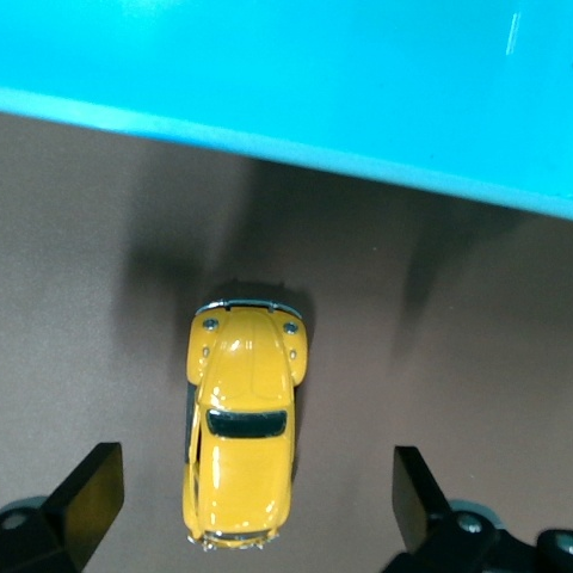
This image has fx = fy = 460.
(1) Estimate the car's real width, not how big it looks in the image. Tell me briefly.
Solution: Approximately 1.7 inches.
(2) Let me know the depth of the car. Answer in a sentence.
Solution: It's roughly 7.1 inches from the lens.
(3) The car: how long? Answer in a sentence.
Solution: That's around 4.0 inches.
